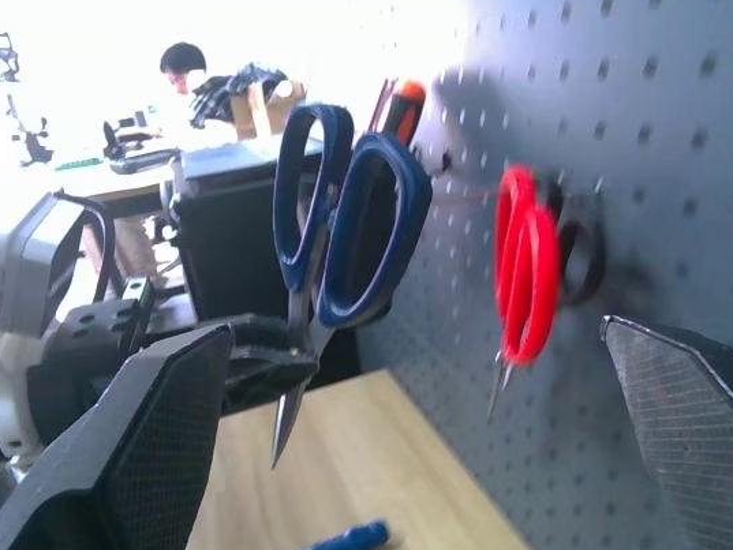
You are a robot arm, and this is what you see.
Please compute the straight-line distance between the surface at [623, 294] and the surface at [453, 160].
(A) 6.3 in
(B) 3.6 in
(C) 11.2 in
(A) 6.3 in
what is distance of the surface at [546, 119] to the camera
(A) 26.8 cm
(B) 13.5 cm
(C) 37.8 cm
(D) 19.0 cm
(A) 26.8 cm
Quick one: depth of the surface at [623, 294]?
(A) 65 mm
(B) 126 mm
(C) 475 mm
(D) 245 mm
(D) 245 mm
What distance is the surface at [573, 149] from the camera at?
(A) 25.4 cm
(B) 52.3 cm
(A) 25.4 cm
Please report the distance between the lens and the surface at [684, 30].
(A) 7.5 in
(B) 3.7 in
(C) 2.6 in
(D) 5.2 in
(A) 7.5 in
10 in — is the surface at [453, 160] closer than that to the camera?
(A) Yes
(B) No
(B) No
